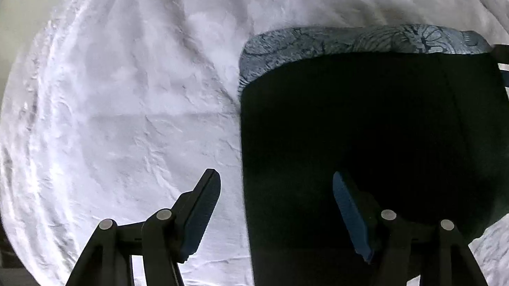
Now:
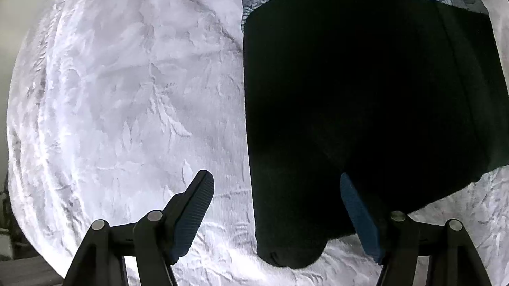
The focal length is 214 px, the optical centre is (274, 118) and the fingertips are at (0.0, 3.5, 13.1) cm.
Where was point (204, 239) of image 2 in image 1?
out of view
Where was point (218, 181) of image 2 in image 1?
[217, 247]
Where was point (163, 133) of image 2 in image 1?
[159, 196]
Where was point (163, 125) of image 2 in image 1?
[159, 188]
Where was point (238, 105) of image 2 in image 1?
[237, 175]
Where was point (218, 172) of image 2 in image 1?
[217, 239]
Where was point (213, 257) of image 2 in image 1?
out of view
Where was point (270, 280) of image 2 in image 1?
out of view
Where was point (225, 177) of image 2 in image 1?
[224, 244]
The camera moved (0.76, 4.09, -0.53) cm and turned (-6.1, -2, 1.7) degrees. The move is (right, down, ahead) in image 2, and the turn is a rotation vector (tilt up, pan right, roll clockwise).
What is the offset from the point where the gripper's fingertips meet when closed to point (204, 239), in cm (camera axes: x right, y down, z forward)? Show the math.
In image 1: out of view, so can't triangulate
Depth by eye ≈ 15.6 cm
Right of the camera ≈ -6.1 cm
Down from the camera ≈ 10.5 cm
Offset = (right, down, depth) − fingertips = (-6.1, 10.5, 15.6) − (0.0, 3.5, 13.1) = (-6.1, 7.0, 2.5) cm
Between the fingers? no
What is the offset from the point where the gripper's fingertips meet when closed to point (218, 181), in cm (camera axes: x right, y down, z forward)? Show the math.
In image 1: (217, 247)
Lens distortion: too large to triangulate
Depth by eye ≈ 16.9 cm
Right of the camera ≈ -4.7 cm
Down from the camera ≈ 5.3 cm
Offset = (right, down, depth) − fingertips = (-4.7, 5.3, 16.9) − (0.0, 3.5, 13.1) = (-4.7, 1.8, 3.8) cm
Between the fingers? no
